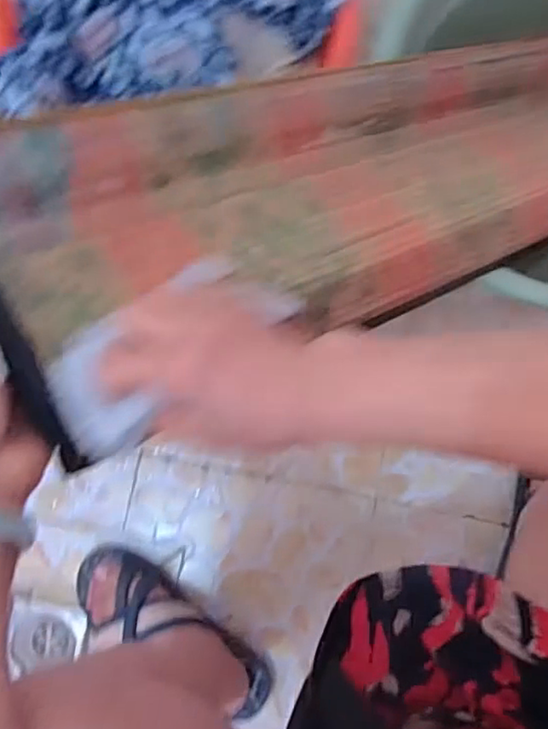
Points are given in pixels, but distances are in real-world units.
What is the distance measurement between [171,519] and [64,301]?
16.23 inches

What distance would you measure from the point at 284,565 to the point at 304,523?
0.06 metres

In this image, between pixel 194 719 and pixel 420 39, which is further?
pixel 420 39

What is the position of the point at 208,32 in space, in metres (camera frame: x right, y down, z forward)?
(-0.067, -0.349, 0.665)

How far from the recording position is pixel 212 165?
506mm

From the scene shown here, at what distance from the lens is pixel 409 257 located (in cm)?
48.7

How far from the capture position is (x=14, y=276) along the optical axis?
0.39 m

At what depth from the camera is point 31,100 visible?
652 millimetres

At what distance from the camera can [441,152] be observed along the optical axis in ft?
1.89

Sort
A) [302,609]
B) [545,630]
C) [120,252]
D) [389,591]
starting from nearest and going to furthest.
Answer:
[545,630]
[120,252]
[389,591]
[302,609]

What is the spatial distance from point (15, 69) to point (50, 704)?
620 mm

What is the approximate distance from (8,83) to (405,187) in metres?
0.44

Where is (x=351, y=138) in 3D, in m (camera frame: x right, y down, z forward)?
(0.073, -0.207, 0.564)

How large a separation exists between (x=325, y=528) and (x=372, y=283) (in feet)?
1.21

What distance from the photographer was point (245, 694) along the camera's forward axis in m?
0.68

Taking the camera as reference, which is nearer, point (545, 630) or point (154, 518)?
point (545, 630)

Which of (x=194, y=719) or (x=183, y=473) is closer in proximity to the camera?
(x=194, y=719)

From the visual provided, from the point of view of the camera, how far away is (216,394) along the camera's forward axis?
335 millimetres

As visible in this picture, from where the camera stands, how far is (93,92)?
69.5 centimetres

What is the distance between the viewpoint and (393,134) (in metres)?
0.58

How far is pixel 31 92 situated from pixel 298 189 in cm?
33.4

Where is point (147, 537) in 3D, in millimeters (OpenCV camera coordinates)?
(-152, 211, 733)

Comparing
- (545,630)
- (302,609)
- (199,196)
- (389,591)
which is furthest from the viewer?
(302,609)
